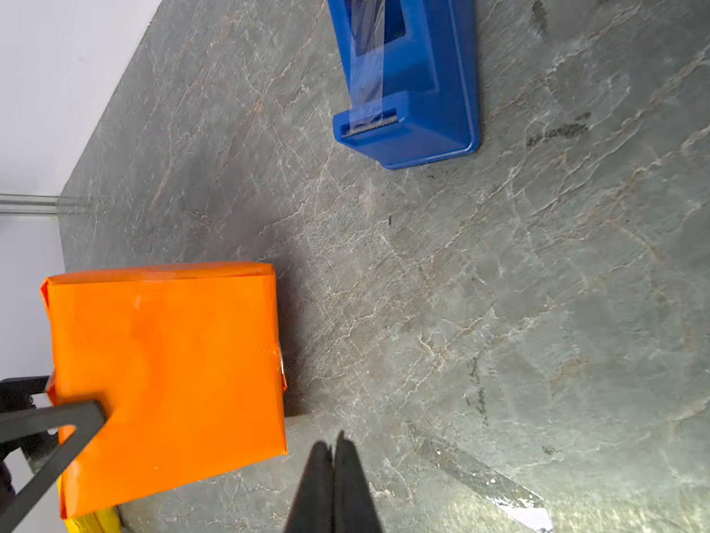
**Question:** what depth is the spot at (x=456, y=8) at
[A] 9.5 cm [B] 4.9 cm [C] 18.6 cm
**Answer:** [C]

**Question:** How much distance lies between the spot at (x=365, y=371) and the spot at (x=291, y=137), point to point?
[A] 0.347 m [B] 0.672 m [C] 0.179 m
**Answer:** [C]

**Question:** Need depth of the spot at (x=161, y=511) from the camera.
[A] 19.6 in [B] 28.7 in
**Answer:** [A]

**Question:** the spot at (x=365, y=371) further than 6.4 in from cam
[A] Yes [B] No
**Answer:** [A]

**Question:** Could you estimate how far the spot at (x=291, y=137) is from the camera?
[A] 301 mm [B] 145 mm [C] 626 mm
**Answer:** [A]

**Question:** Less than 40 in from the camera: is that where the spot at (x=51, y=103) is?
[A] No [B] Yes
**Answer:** [B]

